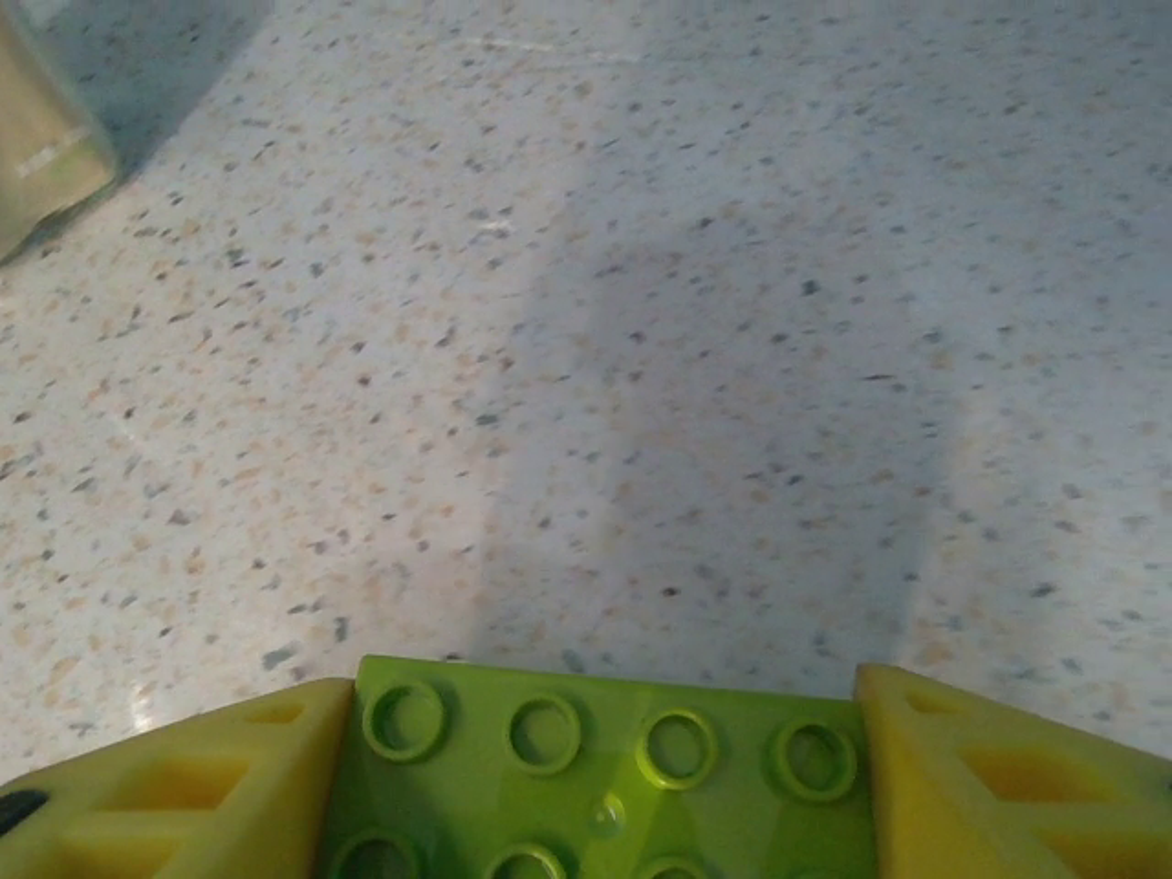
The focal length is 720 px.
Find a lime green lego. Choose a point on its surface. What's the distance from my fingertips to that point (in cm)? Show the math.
Where the fingertips would meet: pixel (599, 713), depth ≈ 9.3 cm
Lime green lego: pixel (482, 773), depth ≈ 8.1 cm
Ahead = object depth − fingertip depth = 8.1 − 9.3 = -1.2 cm
Right of the fingertips ≈ -1.3 cm
Down from the fingertips ≈ 0.3 cm
Distance = √(ahead² + right² + down²) = √((-1.2)² + (-1.3)² + 0.3²) = 1.8 cm
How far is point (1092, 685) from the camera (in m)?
0.12
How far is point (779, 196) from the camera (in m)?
0.17
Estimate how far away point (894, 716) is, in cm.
7.6
